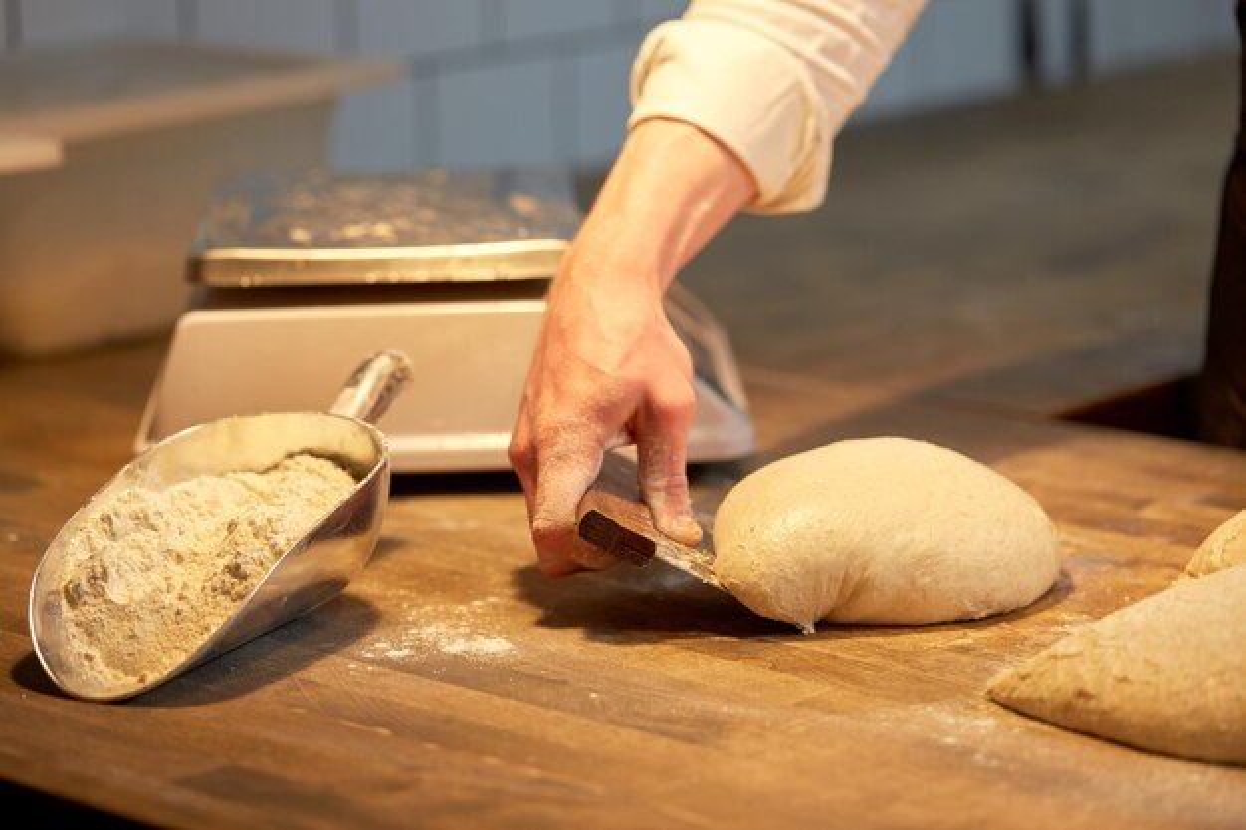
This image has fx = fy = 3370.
Prompt: I want to know how far the ball of dough at x=884, y=536 is from the camera. (in feet) Return JSON.
Response: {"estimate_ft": 5.0}

Prompt: What distance separates the metal tray at x=385, y=229 from the metal flour scoop at x=289, y=570? (in feet) Return JSON.
Response: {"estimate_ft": 1.3}

Prompt: Relative to the camera, is the metal tray at x=385, y=229 nearer than the metal flour scoop at x=289, y=570? Return JSON.
Response: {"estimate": false}

Prompt: closer to camera: pixel x=136, y=307 or pixel x=325, y=325? Return JSON.
Response: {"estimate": "pixel x=325, y=325"}

Prompt: Estimate the distance from the camera to the weighing scale at x=399, y=295. (in feet) Return JSON.
Response: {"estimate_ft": 5.9}

Prompt: What is the distance between the camera and the rolled-up sleeve cuff at x=739, y=104? (in feet) Return JSON.
Response: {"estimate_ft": 5.5}

Prompt: In this picture, how far from the camera is pixel x=243, y=245? (in feet) Return JSON.
Response: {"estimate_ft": 5.9}

Prompt: How far into the scene is pixel x=335, y=442, counting from the camera? (in feet) Return JSON.
Response: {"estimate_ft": 5.2}

